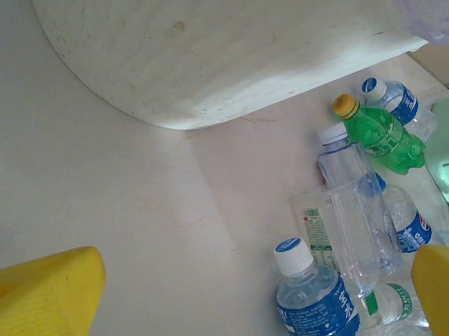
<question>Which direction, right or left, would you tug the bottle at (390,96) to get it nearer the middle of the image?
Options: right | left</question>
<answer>left</answer>
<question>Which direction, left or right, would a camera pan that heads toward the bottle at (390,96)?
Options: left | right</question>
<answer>right</answer>
